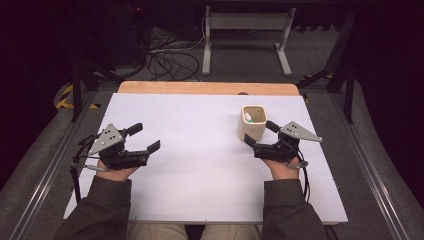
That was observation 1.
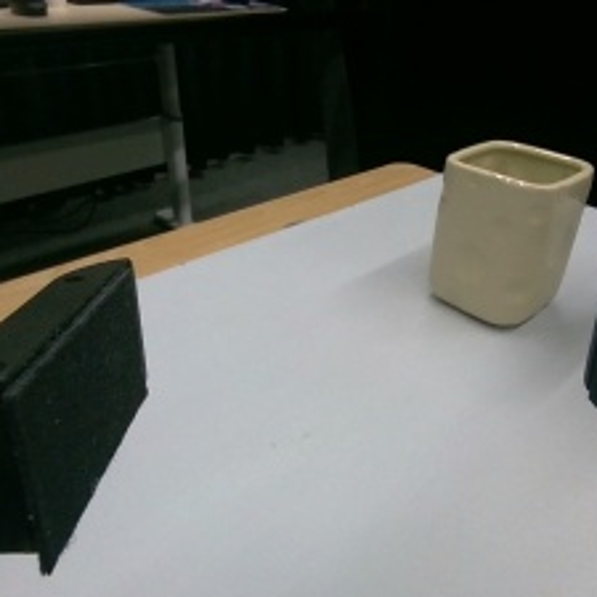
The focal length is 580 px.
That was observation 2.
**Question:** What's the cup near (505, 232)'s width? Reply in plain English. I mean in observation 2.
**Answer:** Around 94 millimeters across.

